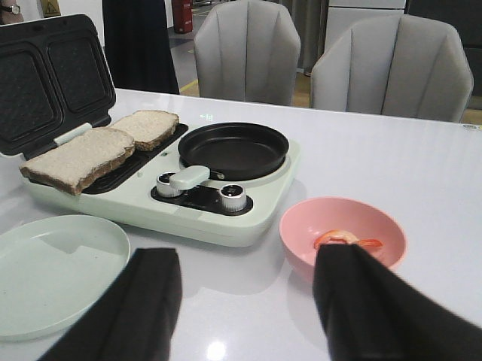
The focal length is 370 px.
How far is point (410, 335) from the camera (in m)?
0.072
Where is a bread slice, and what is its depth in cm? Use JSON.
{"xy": [69, 167], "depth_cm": 48.9}
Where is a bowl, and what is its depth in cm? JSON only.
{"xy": [312, 217], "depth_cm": 45.4}
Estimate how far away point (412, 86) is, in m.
1.214
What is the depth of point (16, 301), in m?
0.390
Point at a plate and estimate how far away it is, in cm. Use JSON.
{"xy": [61, 261], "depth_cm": 44.1}
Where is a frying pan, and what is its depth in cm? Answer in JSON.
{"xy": [238, 150], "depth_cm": 58.3}
